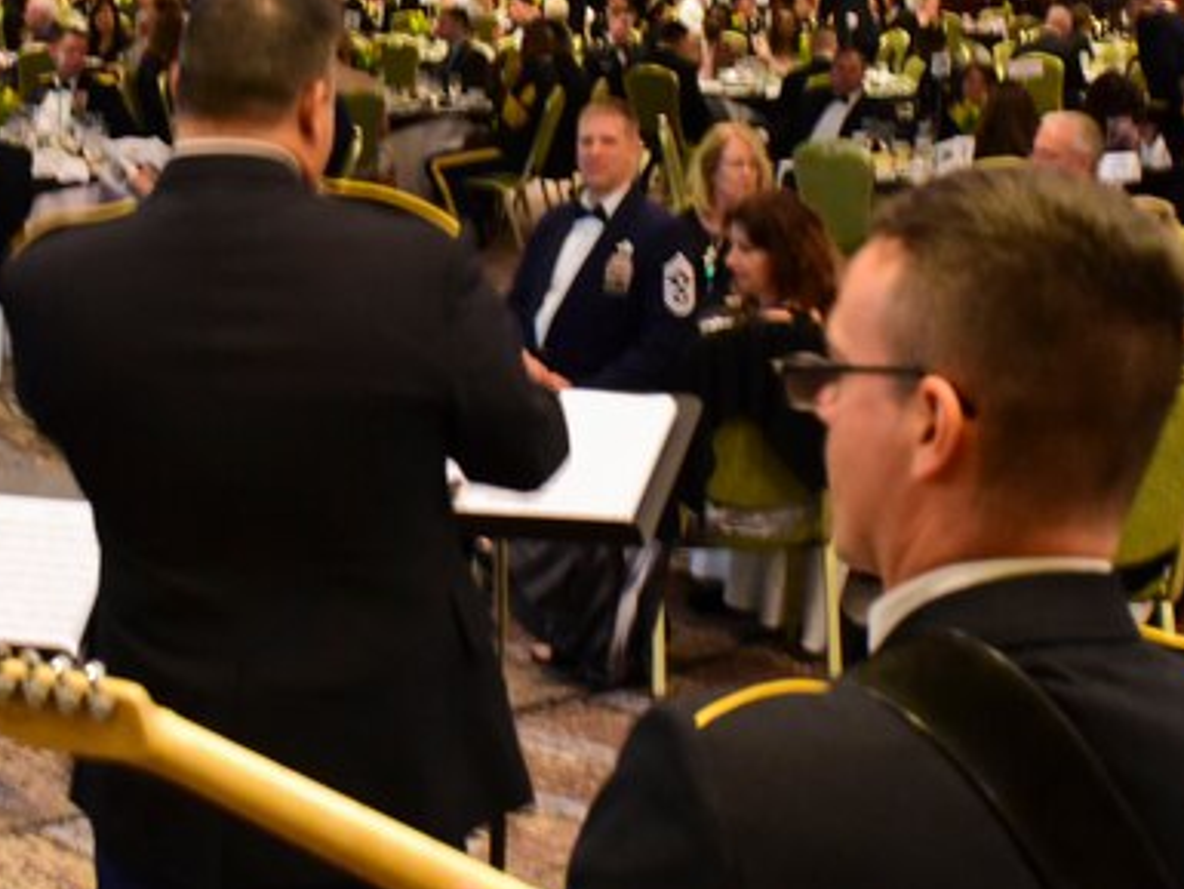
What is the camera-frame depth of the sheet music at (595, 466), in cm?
339.1
